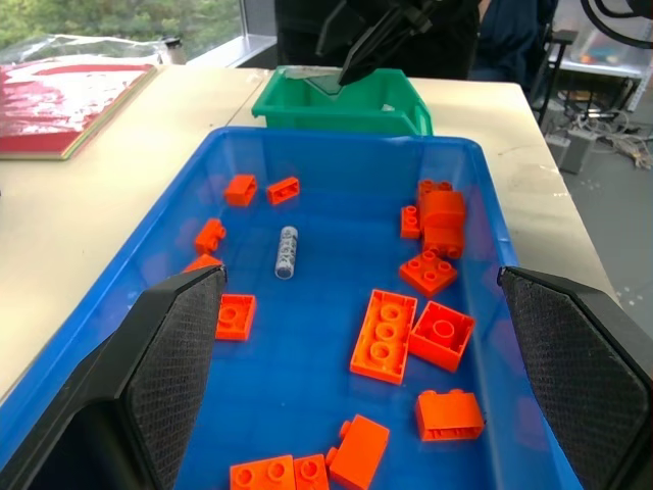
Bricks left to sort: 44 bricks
The spot at x=472, y=175 to the point @ x=286, y=249, how far, in cm?
=> 16
Depth to the spot at x=163, y=84, please. In cm, please.
=> 64
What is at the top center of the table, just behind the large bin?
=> It is a green plastic bin.
What's the camera's distance to the spot at x=385, y=380, in cm?
=> 23
Depth check: which is nearer the camera, the spot at x=169, y=205 or the spot at x=312, y=407?
=> spot at x=312, y=407
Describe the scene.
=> A blue plastic bin on a light tabletop holds scattered orange toy bricks and a small grey cylindrical piece. Dark gripper fingers reach in from both sides, and a smaller green bin sits behind it. A window and some cables are visible in the background.
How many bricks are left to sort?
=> 44 bricks
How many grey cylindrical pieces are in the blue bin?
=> There is one grey cylindrical piece.
